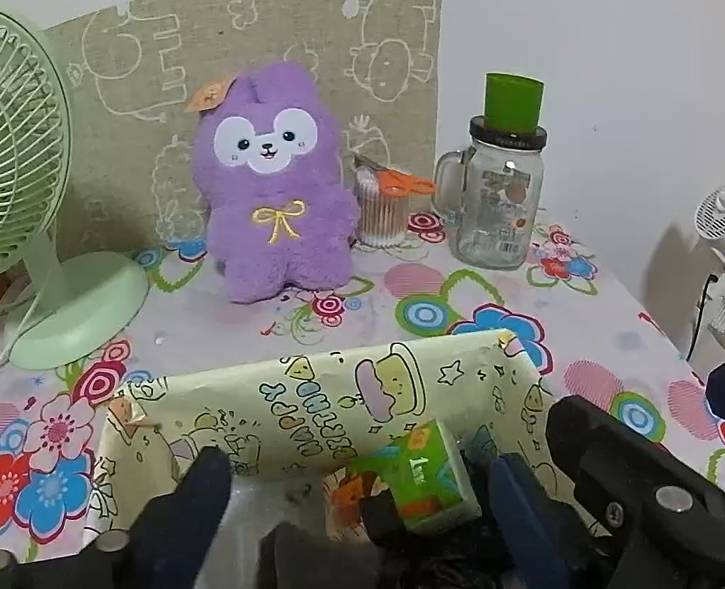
Depth check: which is nearer the camera, the surface at (419, 420) or the surface at (366, 543)?
The surface at (366, 543).
Measure how far the surface at (26, 417) and the surface at (144, 219) are from each other. Give it in centimetres.
~26.4cm.
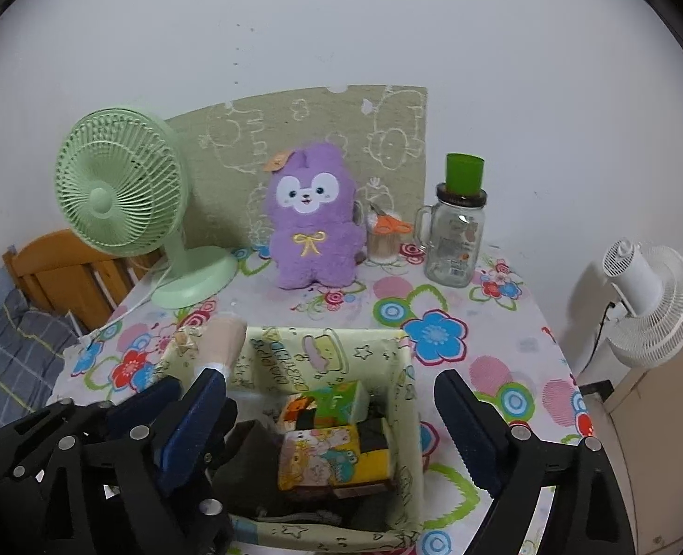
Depth check: which is nearer the camera, the surface at (265, 145) or the surface at (198, 489)?
The surface at (198, 489).
Measure how far the surface at (155, 210) and the surface at (265, 145) are from each other. Give it in centimetres.
~22.7cm.
